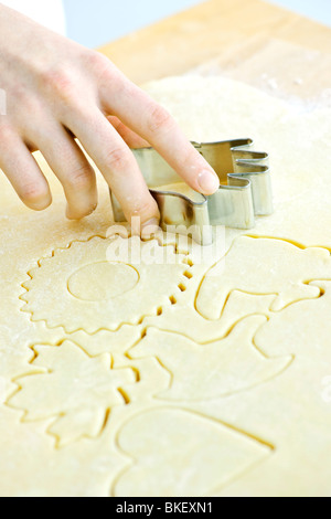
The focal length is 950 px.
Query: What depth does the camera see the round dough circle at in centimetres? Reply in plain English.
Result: The z-distance from the camera to the round dough circle is 50.2 cm.
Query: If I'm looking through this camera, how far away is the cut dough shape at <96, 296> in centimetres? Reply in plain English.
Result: Measured from the camera, the cut dough shape at <96, 296> is 49.2 cm away.
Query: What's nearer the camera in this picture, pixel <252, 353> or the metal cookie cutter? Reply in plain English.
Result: In this photo, of pixel <252, 353> and the metal cookie cutter, the one closer to the camera is pixel <252, 353>.
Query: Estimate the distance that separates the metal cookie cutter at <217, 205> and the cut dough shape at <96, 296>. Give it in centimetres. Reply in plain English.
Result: The actual distance between the metal cookie cutter at <217, 205> and the cut dough shape at <96, 296> is close to 8.7 cm.
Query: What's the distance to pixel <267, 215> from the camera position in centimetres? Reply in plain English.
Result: The camera sees pixel <267, 215> at a depth of 53.7 cm.
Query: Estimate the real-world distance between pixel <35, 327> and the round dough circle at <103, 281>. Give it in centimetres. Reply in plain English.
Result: The straight-line distance between pixel <35, 327> and the round dough circle at <103, 281> is 4.6 cm.
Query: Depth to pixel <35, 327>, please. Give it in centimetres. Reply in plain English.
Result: Relative to the camera, pixel <35, 327> sits at a depth of 47.8 cm.
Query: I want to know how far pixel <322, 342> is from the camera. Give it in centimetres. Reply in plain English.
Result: The camera sees pixel <322, 342> at a depth of 44.4 cm.
